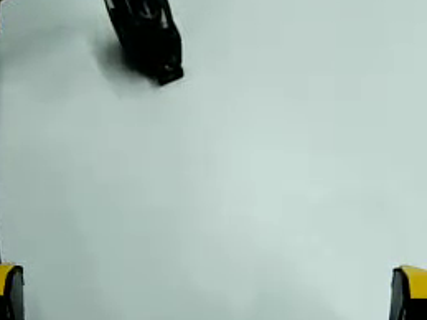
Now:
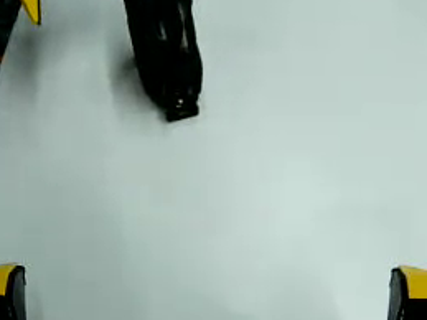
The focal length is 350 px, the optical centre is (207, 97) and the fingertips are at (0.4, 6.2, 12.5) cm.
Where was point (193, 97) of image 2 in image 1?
[177, 62]
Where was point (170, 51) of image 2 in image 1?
[153, 28]
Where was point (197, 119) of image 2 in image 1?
[182, 80]
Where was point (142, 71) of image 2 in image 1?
[127, 51]
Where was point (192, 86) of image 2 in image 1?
[174, 54]
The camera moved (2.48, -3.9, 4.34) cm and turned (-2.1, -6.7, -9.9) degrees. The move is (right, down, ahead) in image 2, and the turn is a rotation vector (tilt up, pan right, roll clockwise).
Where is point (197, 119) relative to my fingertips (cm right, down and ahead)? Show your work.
Same point in image 1: (182, 80)
Lens distortion: small
With the camera's turn undone = (182, 80) rotated by (2.1, 6.7, 9.9) degrees = (227, 67)
Shift in y = 67 - 119 = -52 px
Pixels from centre = 67 - 97 = -30 px
Depth = (focal length × move down - pixels from centre × move ahead) / shift = (350 × (-3.9) - (-30) × 4.34) / (-52) = (-1365 - (-130.2)) / (-52) = -1234.8 / (-52) = 23.7 cm
Right of the camera = (x - centre x) × depth / focal length = (197 - 207) × 23.7 / 350 = -0.7 cm
Down from the camera = (y - centre y) × depth / focal length = (119 - 97) × 23.7 / 350 = 1.5 cm
From the fingertips = (right, down, depth) - fingertips = (-0.7, 1.5, 23.7) - (0.4, 6.2, 12.5) = (-1.1, -4.7, 11.2) cm
Would closing now pinch that exact spot? no
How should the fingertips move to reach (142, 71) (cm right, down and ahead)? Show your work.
Same point in image 1: (127, 51)
Lens distortion: small
With the camera's turn undone = (127, 51) rotated by (2.1, 6.7, 9.9) degrees = (179, 29)
Shift in y = 29 - 71 = -42 px
Pixels from centre = 29 - 97 = -68 px
Depth = (focal length × move down - pixels from centre × move ahead) / shift = (350 × (-3.9) - (-68) × 4.34) / (-42) = (-1365 - (-295.12)) / (-42) = -1069.88 / (-42) = 25.5 cm
Right of the camera = (x - centre x) × depth / focal length = (142 - 207) × 25.5 / 350 = -4.7 cm
Down from the camera = (y - centre y) × depth / focal length = (71 - 97) × 25.5 / 350 = -1.9 cm
From the fingertips = (right, down, depth) - fingertips = (-4.7, -1.9, 25.5) - (0.4, 6.2, 12.5) = (-5.1, -8.1, 13.0) cm
Would closing now pinch that exact spot? no
